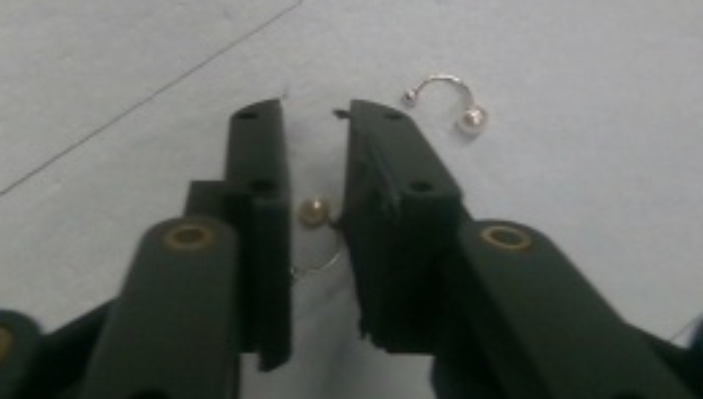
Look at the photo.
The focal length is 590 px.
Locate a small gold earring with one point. (313, 211)
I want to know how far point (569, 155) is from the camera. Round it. 12 cm.
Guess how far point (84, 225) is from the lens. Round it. 10 cm.
